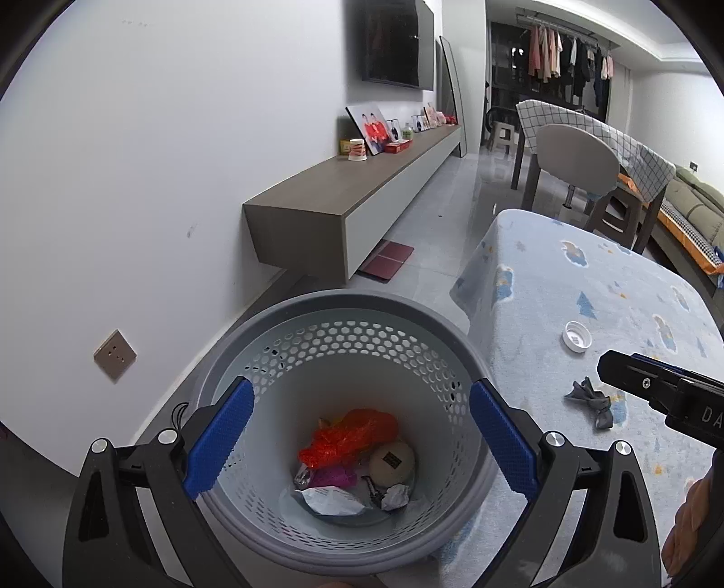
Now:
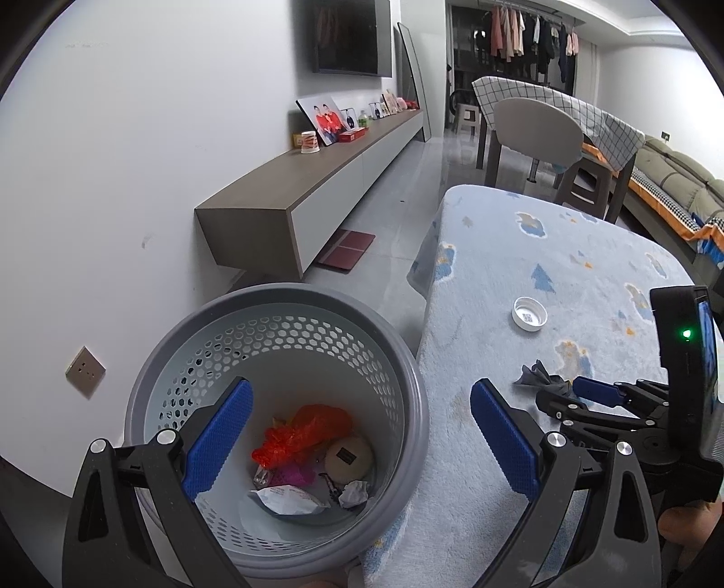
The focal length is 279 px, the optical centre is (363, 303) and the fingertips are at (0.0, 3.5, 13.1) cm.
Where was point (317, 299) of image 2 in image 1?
[393, 307]
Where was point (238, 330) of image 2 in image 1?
[309, 331]
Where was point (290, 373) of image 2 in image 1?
[348, 377]
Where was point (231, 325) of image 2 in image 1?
[301, 326]
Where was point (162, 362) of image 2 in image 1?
[229, 358]
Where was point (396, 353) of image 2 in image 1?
[476, 363]
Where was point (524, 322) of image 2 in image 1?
[573, 344]
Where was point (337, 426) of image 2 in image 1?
[385, 430]
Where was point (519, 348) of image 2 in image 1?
[568, 366]
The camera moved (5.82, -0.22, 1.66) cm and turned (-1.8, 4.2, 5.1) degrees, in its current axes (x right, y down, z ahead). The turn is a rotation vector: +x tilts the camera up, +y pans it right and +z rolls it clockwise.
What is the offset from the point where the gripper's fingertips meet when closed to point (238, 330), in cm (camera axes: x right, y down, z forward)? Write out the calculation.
In image 1: (309, 331)
Lens distortion: too large to triangulate
Depth by eye ≈ 28.7 cm
Right of the camera ≈ -13.8 cm
Down from the camera ≈ 3.0 cm
Offset = (right, down, depth) - fingertips = (-13.8, 3.0, 28.7) - (0.0, 3.5, 13.1) = (-13.8, -0.5, 15.6) cm
Between the fingers? no
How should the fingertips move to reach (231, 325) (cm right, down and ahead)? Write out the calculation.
In image 1: (301, 326)
Lens distortion: too large to triangulate
Depth by eye ≈ 27.9 cm
Right of the camera ≈ -14.4 cm
Down from the camera ≈ 2.4 cm
Offset = (right, down, depth) - fingertips = (-14.4, 2.4, 27.9) - (0.0, 3.5, 13.1) = (-14.4, -1.1, 14.8) cm
Between the fingers? no
